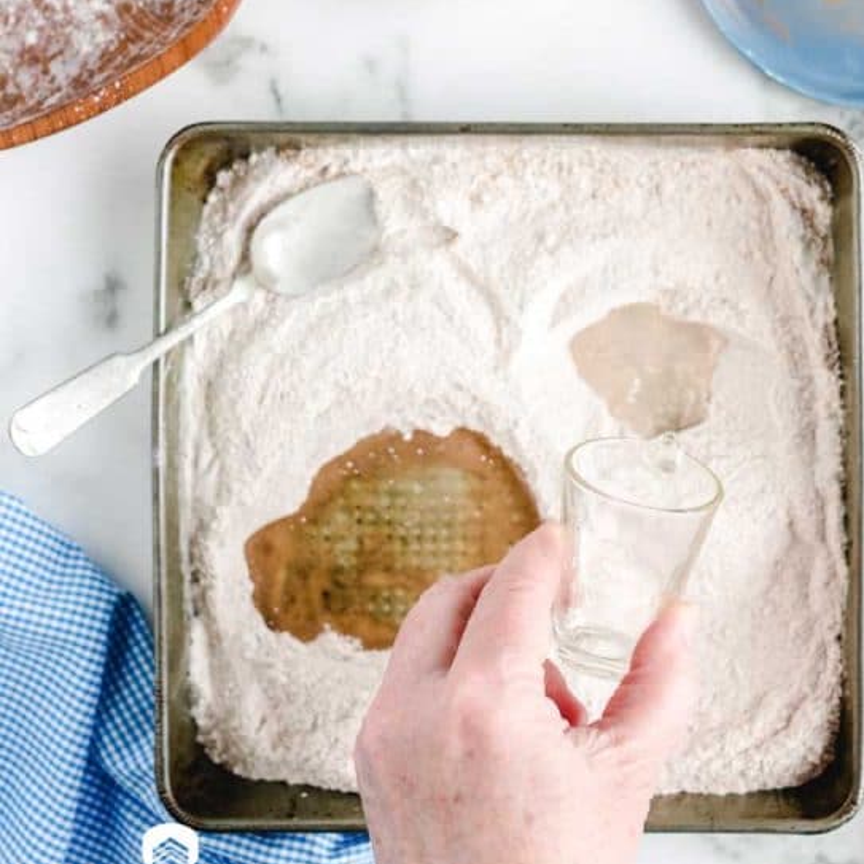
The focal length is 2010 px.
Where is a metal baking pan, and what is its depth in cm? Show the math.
Position in the image: (344, 810)
Edge pixels: (158, 524), (860, 467)
Size in pixels = √((860 - 158)² + (524 - 467)²) = 704 px
Physical size ≈ 22.3 cm
Depth = focal length · physical size / size in pixels = 2010 · 22.3 / 704 = 63.7 cm
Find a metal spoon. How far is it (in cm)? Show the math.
Position in the image: (274, 268)
Edge pixels: (16, 443), (373, 194)
Size in pixels = √((373 - 16)² + (443 - 194)²) = 435 px
Physical size ≈ 13.8 cm
Depth = focal length · physical size / size in pixels = 2010 · 13.8 / 435 = 63.8 cm
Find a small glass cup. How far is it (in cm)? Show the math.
Position in the image: (626, 544)
Edge pixels: (584, 672), (667, 433)
Size in pixels = √((667 - 584)² + (672 - 433)²) = 253 px
Physical size ≈ 7.2 cm
Depth = focal length · physical size / size in pixels = 2010 · 7.2 / 253 = 57.2 cm
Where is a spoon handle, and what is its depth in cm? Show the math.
Position in the image: (105, 382)
Edge pixels: (13, 443), (252, 284)
Size in pixels = √((252 - 13)² + (443 - 284)²) = 287 px
Physical size ≈ 9.0 cm
Depth = focal length · physical size / size in pixels = 2010 · 9.0 / 287 = 63.0 cm
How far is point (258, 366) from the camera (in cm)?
64.3
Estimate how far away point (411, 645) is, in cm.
52.5
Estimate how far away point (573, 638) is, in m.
0.586
